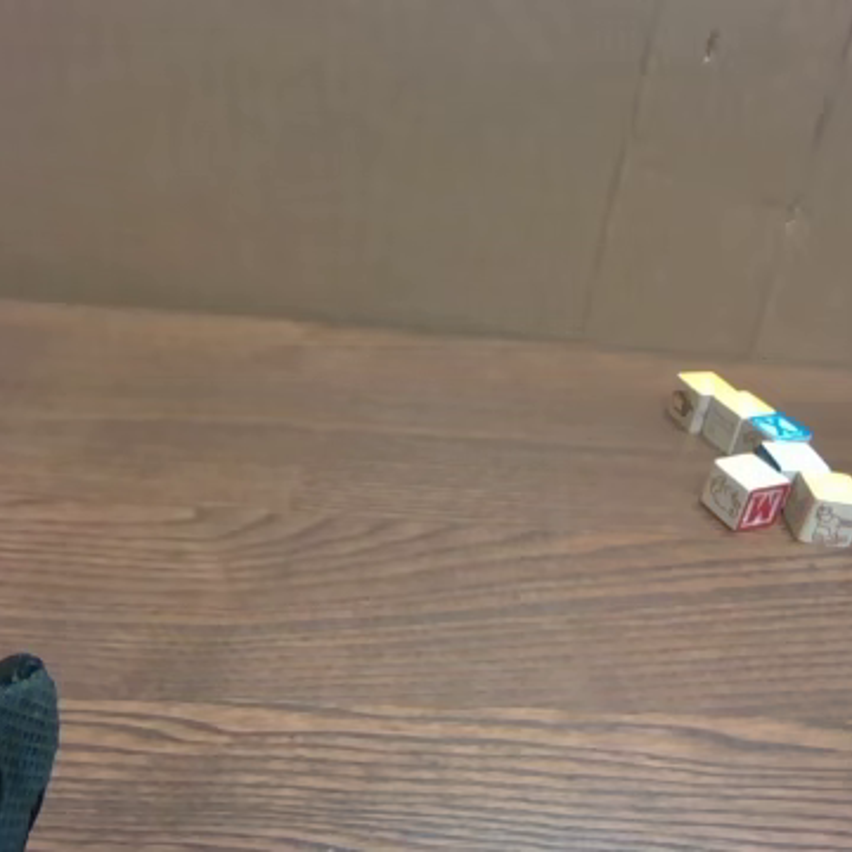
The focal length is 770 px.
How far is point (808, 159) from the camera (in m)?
0.571
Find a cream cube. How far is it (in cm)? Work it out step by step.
Pixel: (827, 507)
Opposite edges: (814, 542), (837, 475)
Size in the image = sqrt((837 - 814)^2 + (542 - 475)^2) = 71 px
Physical size: about 3.9 cm
Distance from the camera = focal length * physical size / size in the image = 770 * 3.9 / 71 = 42.3 cm
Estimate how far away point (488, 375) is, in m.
0.565
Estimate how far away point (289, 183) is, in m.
0.569
